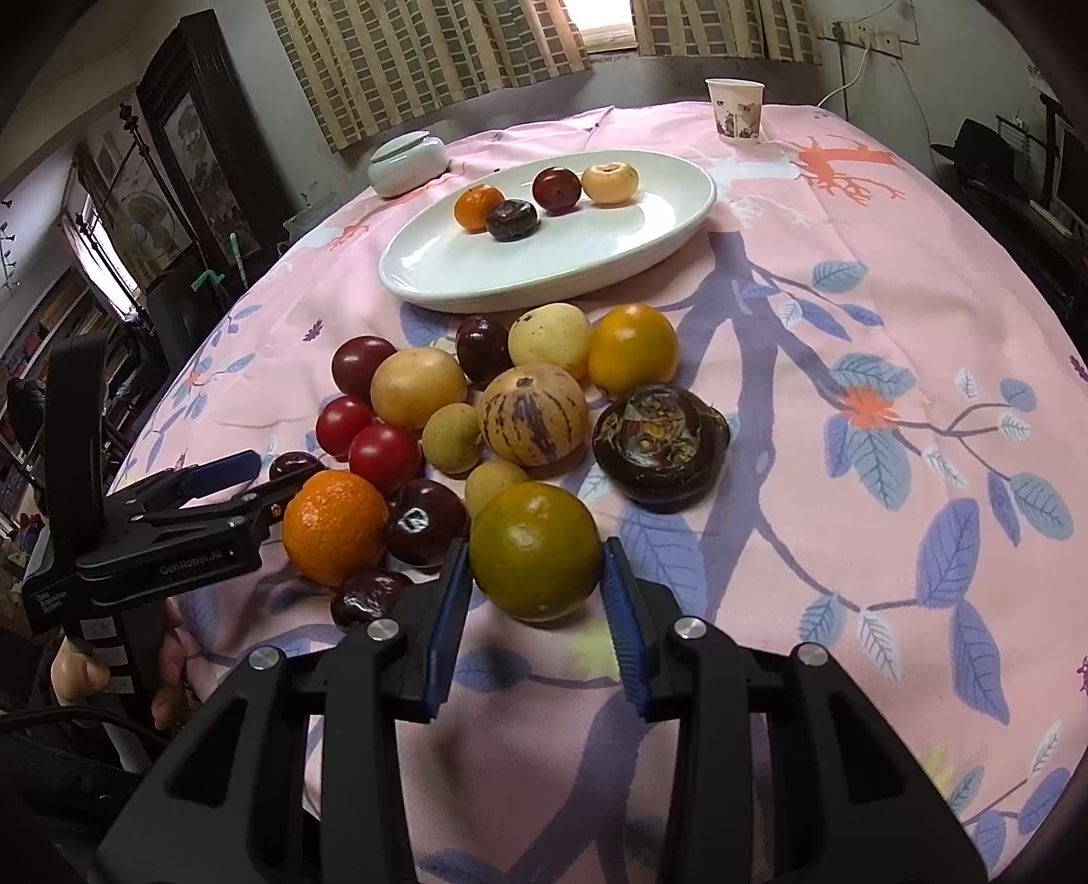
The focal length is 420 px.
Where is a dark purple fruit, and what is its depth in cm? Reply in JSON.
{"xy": [428, 517], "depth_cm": 14.7}
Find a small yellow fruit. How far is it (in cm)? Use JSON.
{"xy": [636, 345], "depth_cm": 15.6}
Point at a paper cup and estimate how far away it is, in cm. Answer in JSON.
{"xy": [731, 117], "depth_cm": 33.9}
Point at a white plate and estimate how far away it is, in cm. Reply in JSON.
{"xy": [436, 265], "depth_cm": 30.6}
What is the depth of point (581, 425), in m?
0.151
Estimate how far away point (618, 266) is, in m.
0.196
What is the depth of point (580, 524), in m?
0.108
